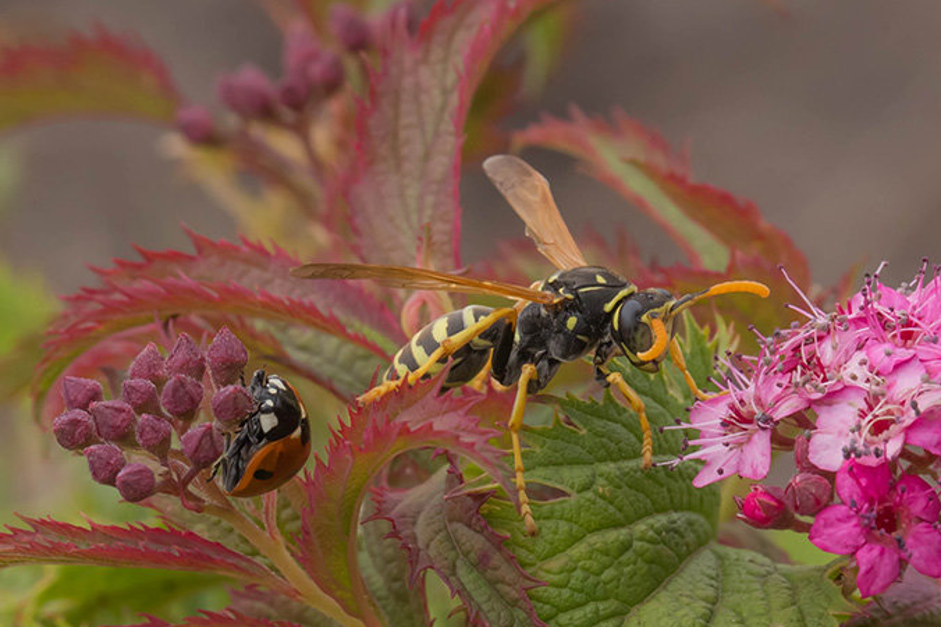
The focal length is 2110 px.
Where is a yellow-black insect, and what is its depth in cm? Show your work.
Location: (536, 318)
Endpoints: (293, 272), (767, 296)
Apparent span = sqrt((767 - 293)**2 + (296 - 272)**2) = 475 px
True span ~ 2.4 cm
Distance = focal length * true span / apparent span = 2110 * 2.4 / 475 = 10.7 cm
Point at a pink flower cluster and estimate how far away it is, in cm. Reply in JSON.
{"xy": [922, 422], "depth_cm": 9.5}
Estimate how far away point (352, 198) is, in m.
0.117
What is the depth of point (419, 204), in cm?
11.6
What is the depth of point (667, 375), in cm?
10.5
